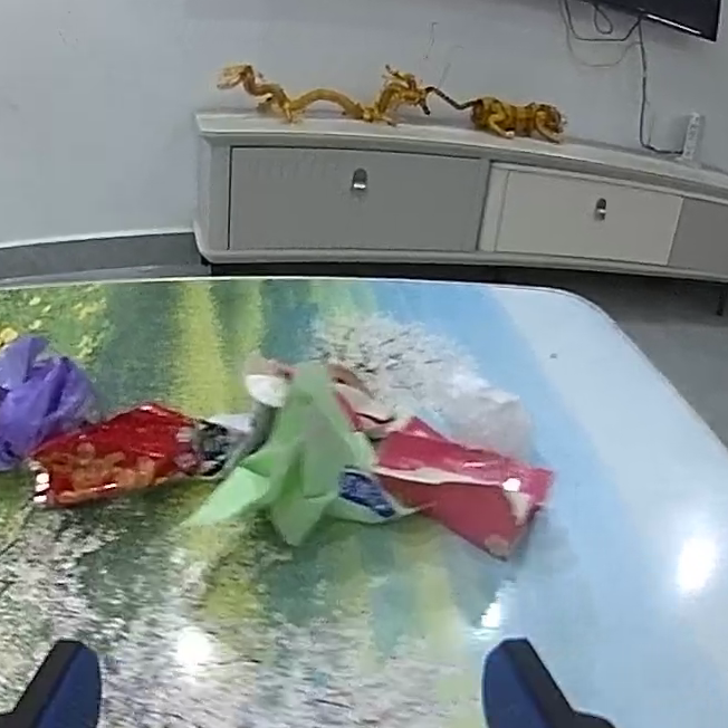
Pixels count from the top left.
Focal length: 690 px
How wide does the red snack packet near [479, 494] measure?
33 millimetres.
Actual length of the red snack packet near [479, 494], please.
65 millimetres.
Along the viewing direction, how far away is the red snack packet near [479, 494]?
256 millimetres.
